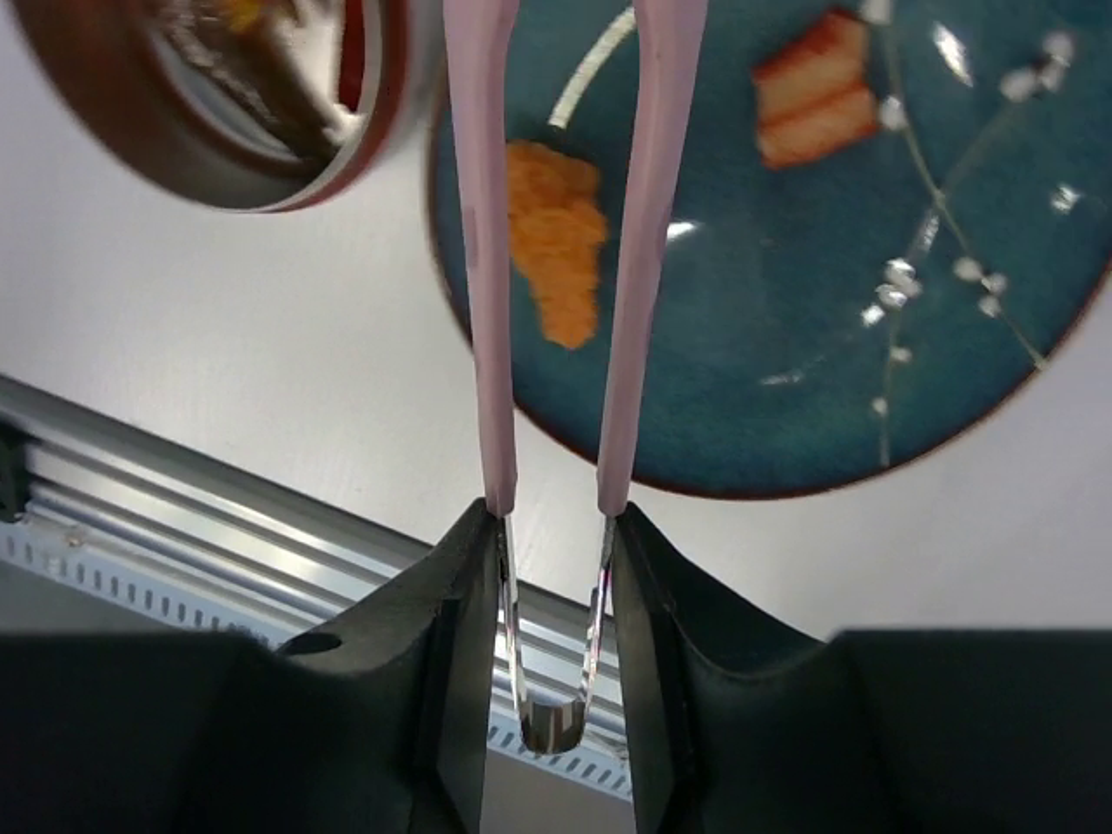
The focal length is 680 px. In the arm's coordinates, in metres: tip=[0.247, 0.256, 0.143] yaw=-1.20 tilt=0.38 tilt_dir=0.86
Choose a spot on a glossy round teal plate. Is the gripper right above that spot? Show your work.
Glossy round teal plate: pixel (793, 383)
Spot straight below the gripper: (617, 314)
Error right in the image ≈ 0.067 m
Error up in the image ≈ -0.025 m
Image right, in the arm's axes = (cos(yaw), sin(yaw)) = (cos(-1.20), sin(-1.20)) = (0.362, -0.932)
Image up, in the arm's axes = (-sin(yaw), cos(yaw)) = (0.932, 0.362)
Move = error right × image right + error up × image up = 0.067 × (0.362, -0.932) + (-0.025) × (0.932, 0.362) = (0.001, -0.071) m
Goal = tip + move = (0.247, 0.256) + (0.001, -0.071) = (0.248, 0.185) m
Length of the move = √(0.001² + (-0.071)²) = 0.071 m
Lined up (within 0.02 m)? 0.071 ≥ 0.02, so no
